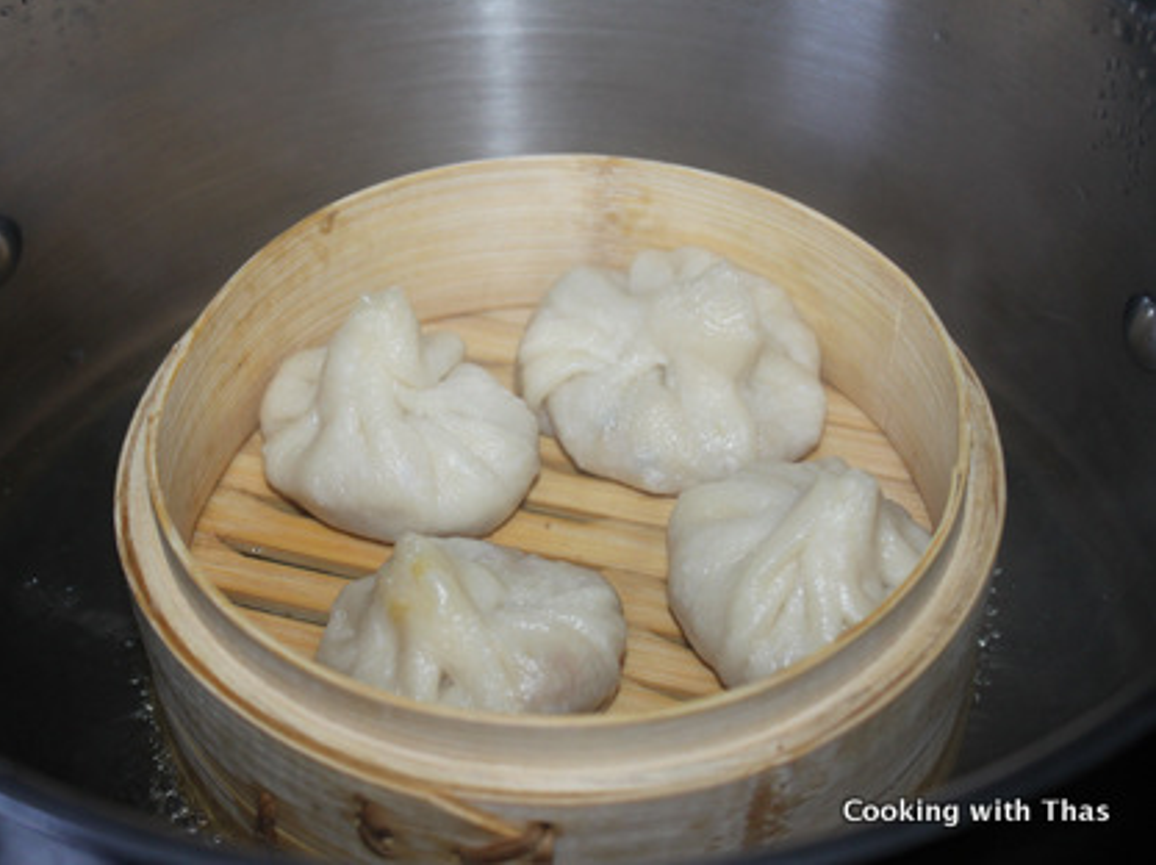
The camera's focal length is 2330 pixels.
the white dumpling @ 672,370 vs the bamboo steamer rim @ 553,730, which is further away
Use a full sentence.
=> Out of the white dumpling @ 672,370 and the bamboo steamer rim @ 553,730, the one further from the camera is the white dumpling.
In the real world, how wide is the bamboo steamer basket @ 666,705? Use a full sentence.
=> From the image, the width of the bamboo steamer basket @ 666,705 is estimated at 20.0 cm.
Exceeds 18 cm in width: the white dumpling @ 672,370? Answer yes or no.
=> No
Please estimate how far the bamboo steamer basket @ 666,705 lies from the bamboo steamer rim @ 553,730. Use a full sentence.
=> Between the bamboo steamer basket @ 666,705 and the bamboo steamer rim @ 553,730, the distance is 7.7 cm.
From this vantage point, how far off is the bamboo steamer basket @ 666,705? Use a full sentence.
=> The depth of the bamboo steamer basket @ 666,705 is 53.7 cm.
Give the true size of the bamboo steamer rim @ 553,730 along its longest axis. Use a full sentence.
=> Based on the photo, the length of the bamboo steamer rim @ 553,730 is estimated at 17.6 cm.
